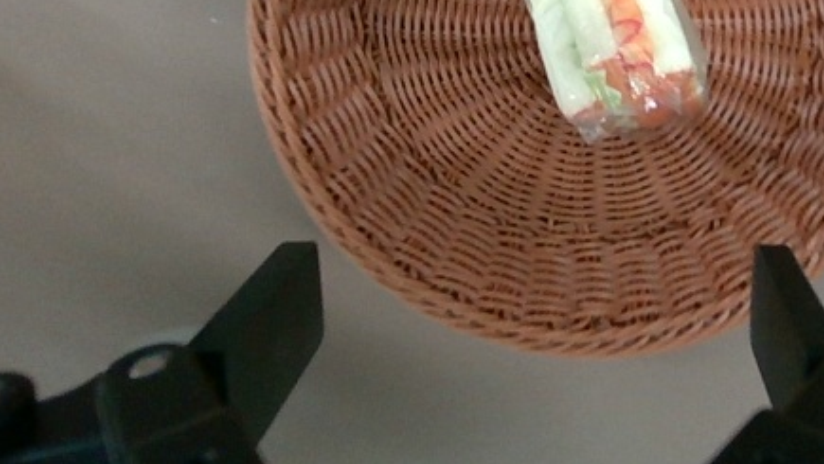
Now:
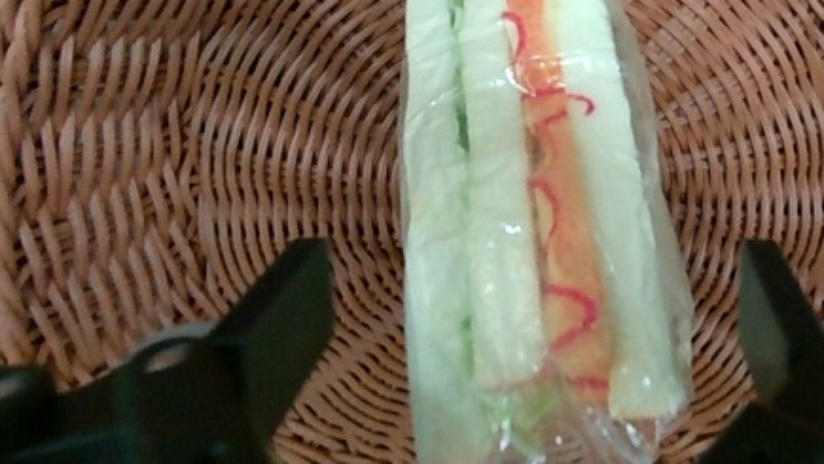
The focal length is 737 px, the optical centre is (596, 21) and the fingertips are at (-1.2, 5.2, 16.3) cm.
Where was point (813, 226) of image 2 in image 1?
[793, 25]
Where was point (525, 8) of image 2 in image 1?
out of view
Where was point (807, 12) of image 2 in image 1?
out of view
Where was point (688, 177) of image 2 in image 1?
out of view
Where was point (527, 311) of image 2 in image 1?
[603, 23]
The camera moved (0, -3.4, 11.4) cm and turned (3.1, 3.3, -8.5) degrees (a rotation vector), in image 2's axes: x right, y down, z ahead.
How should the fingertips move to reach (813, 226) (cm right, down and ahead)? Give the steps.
Match in image 1: (793, 25)
Lens distortion: small
Without the rotation = (793, 25) rotated by (-3.1, -3.3, 8.5) degrees = (743, 90)
Disparity in y = 90 − 226 = -136 px
Pixels from centre = 90 − 21 = 69 px
Depth = (focal length × move down − pixels from centre × move ahead) / disparity = (737 × (-3.4) − 69 × 11.4) / (-136) = (-2505.8 − 786.6) / (-136) = -3292.4 / (-136) = 24.2 cm
Right of the camera = (x − centre x) × depth / focal length = (813 − 596) × 24.2 / 737 = 7.1 cm
Down from the camera = (y − centre y) × depth / focal length = (226 − 21) × 24.2 / 737 = 6.7 cm
From the fingertips = (right, down, depth) − fingertips = (7.1, 6.7, 24.2) − (-1.2, 5.2, 16.3) = (8.3, 1.5, 7.9) cm
Between the fingers? no
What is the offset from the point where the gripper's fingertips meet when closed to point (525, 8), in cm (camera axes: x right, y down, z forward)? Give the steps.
Match in image 1: out of view, so can't triangulate
Depth by eye ≈ 16.1 cm
Right of the camera = (x − centre x) × depth / focal length = (525 − 596) × 16.1 / 737 = -1.6 cm
Down from the camera = (y − centre y) × depth / focal length = (8 − 21) × 16.1 / 737 = -0.3 cm
From the fingertips = (right, down, depth) − fingertips = (-1.6, -0.3, 16.1) − (-1.2, 5.2, 16.3) = (-0.4, -5.5, -0.2) cm
Between the fingers? no
